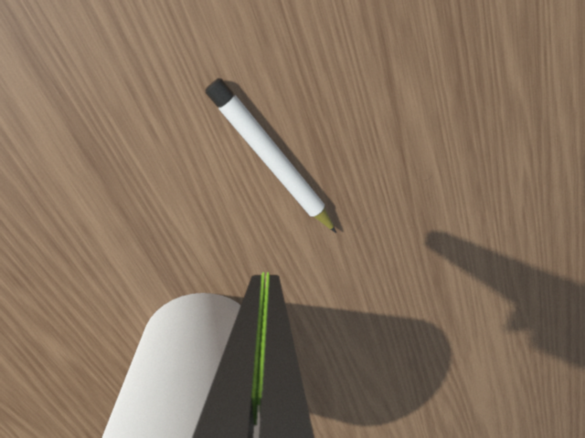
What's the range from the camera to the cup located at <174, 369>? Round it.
6 inches
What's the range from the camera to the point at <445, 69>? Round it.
8 inches
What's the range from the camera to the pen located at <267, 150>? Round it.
7 inches
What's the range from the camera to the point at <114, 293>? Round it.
8 inches
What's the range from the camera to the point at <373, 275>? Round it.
9 inches
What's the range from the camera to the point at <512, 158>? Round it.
9 inches
